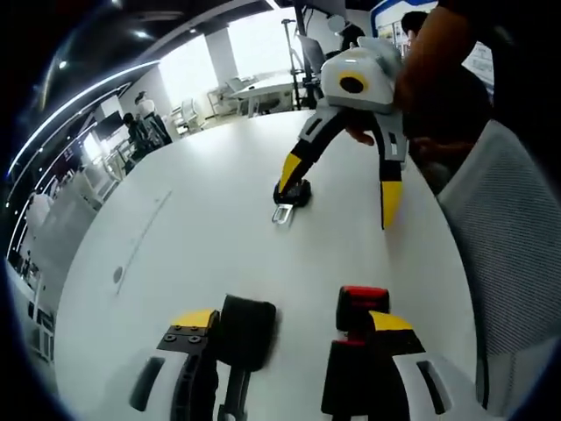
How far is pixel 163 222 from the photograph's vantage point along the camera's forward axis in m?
0.32

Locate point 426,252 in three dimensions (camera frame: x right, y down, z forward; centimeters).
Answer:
(17.6, 3.6, 18.9)

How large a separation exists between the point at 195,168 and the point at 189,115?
3.62 m

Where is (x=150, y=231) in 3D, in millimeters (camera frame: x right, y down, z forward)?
(-292, 15, 311)

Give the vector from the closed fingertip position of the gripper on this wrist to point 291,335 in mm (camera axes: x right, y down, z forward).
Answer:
(-1, 55, 49)

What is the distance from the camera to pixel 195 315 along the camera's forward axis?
8.6 centimetres

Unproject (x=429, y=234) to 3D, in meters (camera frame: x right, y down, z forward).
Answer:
(0.193, 0.014, 0.203)

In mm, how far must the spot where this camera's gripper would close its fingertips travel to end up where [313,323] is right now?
72

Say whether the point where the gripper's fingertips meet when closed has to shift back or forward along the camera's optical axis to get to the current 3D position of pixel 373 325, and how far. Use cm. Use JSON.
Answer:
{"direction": "back", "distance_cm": 3.4}

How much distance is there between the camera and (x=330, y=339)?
0.509 feet

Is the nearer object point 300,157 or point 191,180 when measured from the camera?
point 300,157

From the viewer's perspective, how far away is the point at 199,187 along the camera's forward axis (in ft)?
1.21

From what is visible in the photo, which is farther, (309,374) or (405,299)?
(405,299)

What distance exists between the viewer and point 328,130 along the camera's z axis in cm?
19.2

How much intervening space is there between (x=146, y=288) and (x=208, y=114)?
4382mm

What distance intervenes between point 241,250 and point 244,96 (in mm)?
1940

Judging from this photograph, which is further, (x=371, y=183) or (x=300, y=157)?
(x=371, y=183)

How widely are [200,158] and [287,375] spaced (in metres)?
0.55

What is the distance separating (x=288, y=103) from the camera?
2168 mm

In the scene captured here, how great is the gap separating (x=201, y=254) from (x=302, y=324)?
17.5 centimetres

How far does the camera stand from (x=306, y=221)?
10.08 inches

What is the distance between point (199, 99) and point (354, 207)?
4.51 m

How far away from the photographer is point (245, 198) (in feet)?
1.02

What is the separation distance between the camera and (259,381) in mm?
135

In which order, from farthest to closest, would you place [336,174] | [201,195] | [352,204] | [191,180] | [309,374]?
[191,180] → [201,195] → [336,174] → [352,204] → [309,374]

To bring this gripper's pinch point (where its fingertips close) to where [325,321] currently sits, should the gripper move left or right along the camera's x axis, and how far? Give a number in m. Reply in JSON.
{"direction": "right", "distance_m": 0.034}

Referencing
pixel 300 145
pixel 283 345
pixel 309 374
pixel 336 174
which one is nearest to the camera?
pixel 309 374
